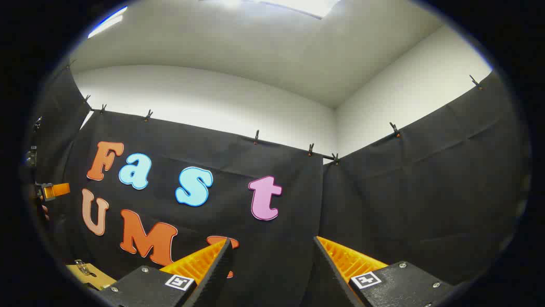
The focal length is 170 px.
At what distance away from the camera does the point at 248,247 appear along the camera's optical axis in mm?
622

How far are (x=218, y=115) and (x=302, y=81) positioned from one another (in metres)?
1.185

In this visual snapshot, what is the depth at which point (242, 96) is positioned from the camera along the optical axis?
1881 millimetres

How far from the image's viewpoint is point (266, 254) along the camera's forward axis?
624mm

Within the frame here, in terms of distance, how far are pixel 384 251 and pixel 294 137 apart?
5.474 ft

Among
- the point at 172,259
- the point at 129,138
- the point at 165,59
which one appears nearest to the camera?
the point at 172,259

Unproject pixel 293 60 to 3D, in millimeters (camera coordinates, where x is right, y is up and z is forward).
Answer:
(248, 1268, 1696)

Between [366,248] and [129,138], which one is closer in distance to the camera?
[366,248]

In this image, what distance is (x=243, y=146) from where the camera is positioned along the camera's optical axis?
883 mm

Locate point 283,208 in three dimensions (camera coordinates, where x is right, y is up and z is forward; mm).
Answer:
(56, -299, 764)

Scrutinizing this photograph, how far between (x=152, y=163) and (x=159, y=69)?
1.885m

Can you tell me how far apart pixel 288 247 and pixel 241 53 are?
217.7cm

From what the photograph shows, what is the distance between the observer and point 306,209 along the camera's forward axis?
2.583ft

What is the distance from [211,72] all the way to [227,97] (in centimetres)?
53.5

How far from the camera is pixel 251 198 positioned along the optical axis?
0.740m

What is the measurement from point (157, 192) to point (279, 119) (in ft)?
5.273

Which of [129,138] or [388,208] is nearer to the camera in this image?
[388,208]

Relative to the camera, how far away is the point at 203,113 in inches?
64.09

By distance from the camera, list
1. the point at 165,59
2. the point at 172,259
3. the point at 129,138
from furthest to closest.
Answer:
the point at 165,59
the point at 129,138
the point at 172,259

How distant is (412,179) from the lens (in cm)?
45.9

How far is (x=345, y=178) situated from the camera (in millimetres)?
836

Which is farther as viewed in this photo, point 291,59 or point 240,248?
point 291,59

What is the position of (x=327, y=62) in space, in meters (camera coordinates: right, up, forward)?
(0.638, 1.234, 1.611)
